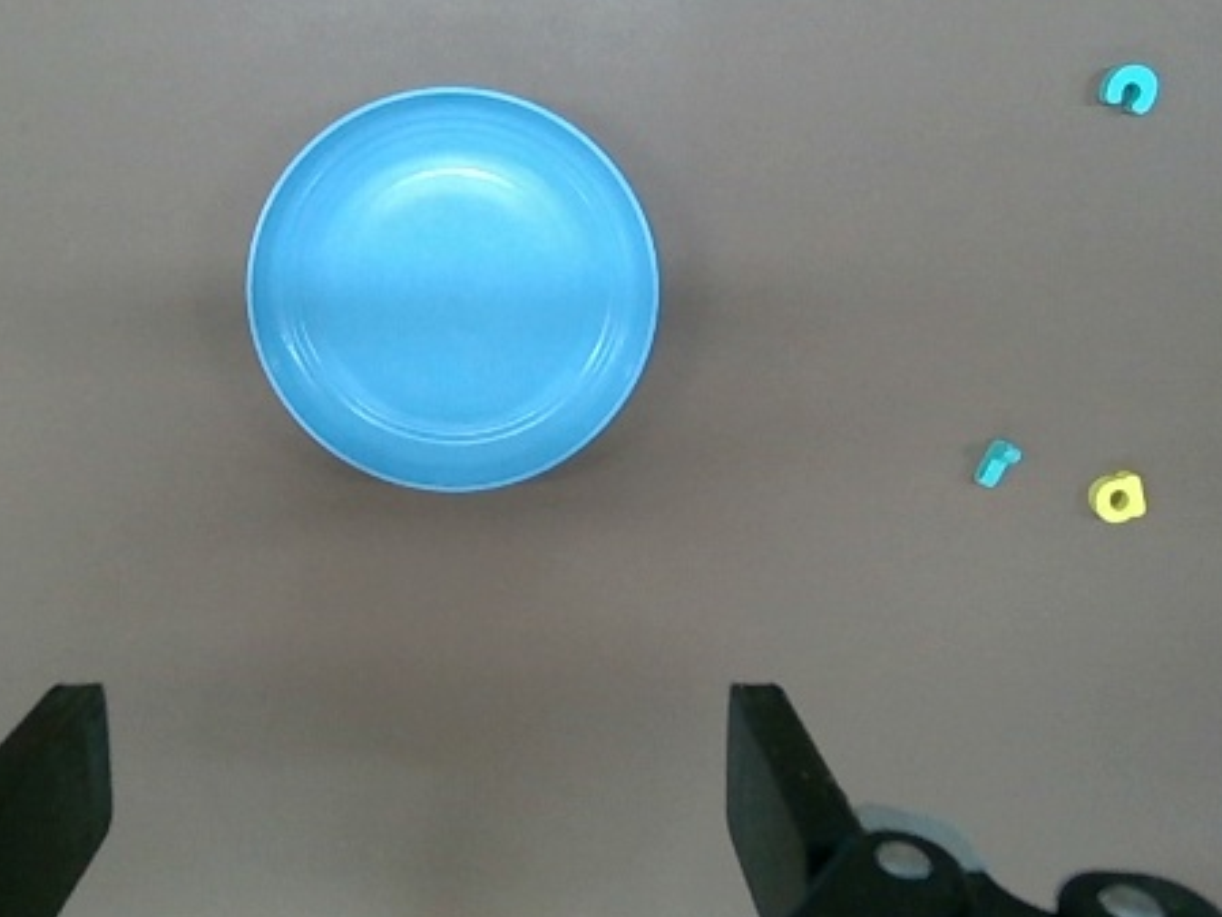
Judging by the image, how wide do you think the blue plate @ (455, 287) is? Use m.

0.200 m.

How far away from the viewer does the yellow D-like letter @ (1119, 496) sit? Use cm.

55.5 cm.

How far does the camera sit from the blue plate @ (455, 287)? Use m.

0.525 m.

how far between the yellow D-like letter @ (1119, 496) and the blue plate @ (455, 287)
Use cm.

37.0 cm.

